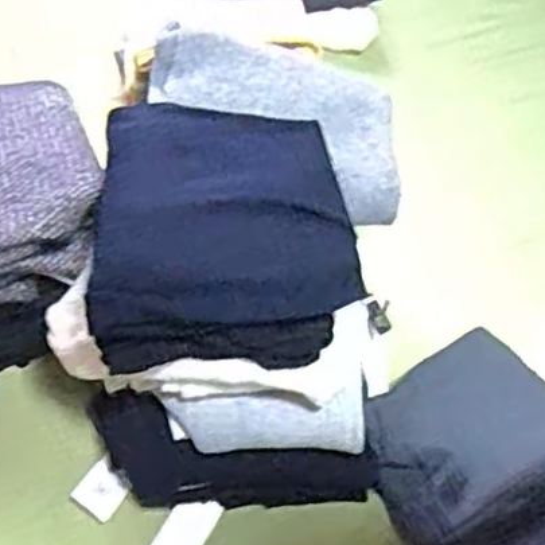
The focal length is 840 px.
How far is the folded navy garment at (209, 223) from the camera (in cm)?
80.7
